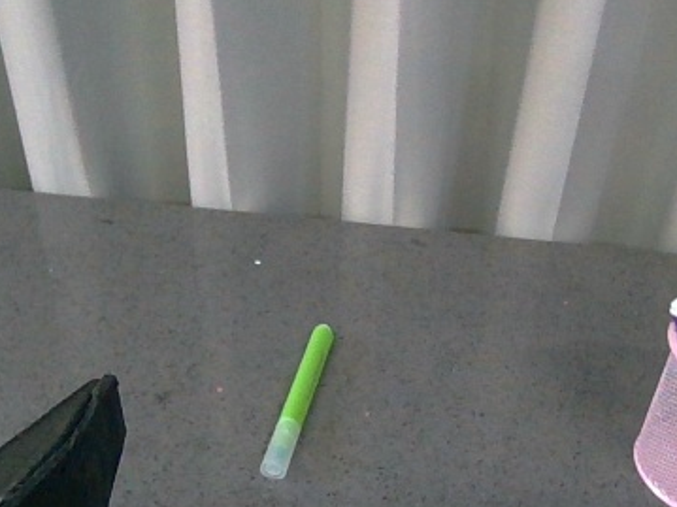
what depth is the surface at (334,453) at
18.0 inches
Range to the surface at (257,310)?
22.9 inches
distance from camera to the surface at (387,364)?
20.9 inches
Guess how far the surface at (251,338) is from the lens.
21.7 inches
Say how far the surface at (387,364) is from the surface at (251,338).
4.0 inches
